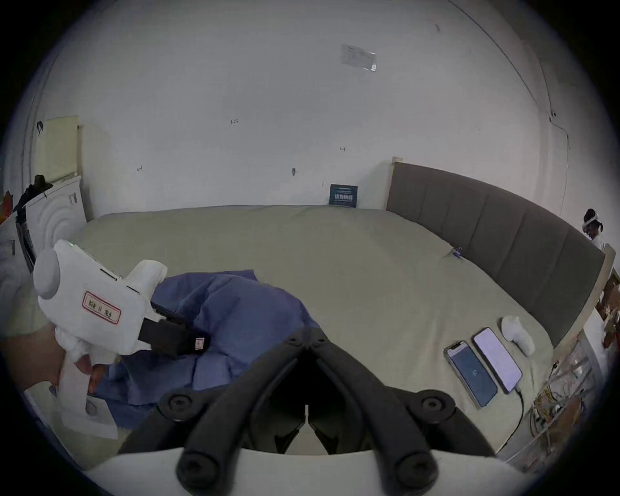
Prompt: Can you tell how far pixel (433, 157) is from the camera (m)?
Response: ~1.046 meters

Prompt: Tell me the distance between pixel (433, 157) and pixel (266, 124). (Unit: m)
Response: ~1.161 meters

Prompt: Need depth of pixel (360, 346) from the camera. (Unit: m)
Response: ~0.263 meters

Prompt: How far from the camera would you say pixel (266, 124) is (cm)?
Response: ~81.4 centimeters

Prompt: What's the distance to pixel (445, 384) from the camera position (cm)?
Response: ~18.6 centimeters

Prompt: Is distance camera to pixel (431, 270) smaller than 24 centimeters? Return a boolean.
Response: false

